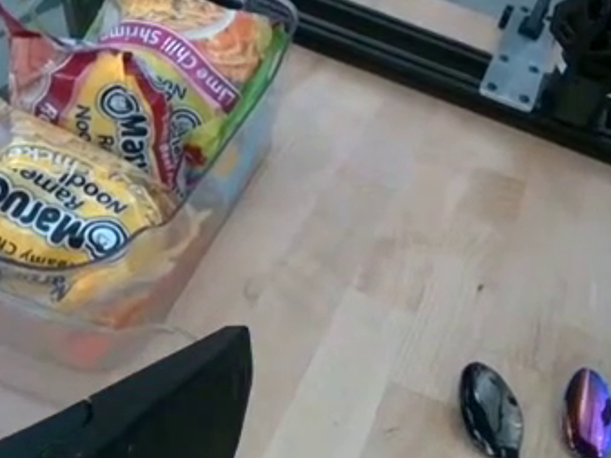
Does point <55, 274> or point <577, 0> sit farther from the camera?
Point <577, 0>.
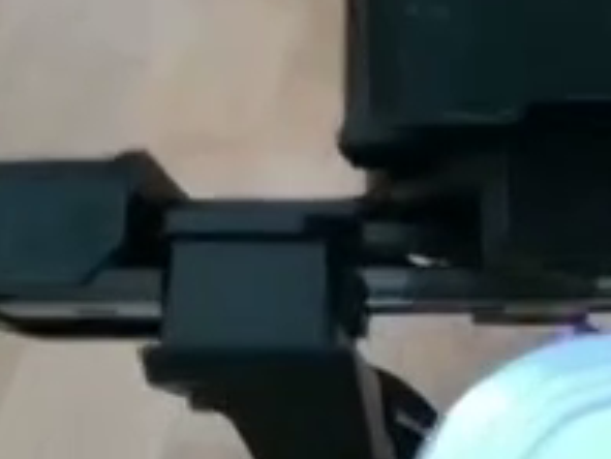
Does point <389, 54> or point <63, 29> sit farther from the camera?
Point <63, 29>.
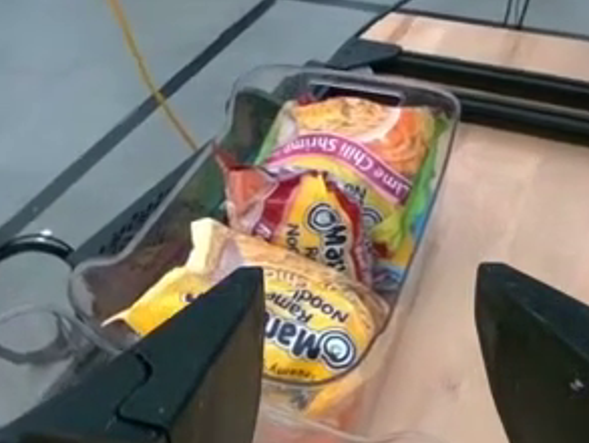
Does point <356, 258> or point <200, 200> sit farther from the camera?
Point <200, 200>.
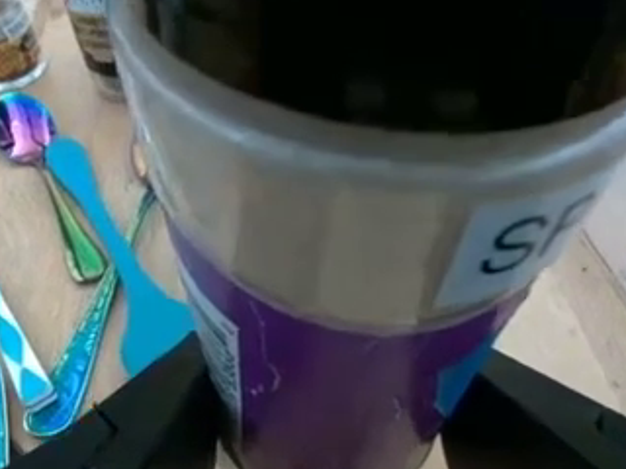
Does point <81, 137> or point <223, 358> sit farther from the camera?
Point <81, 137>.
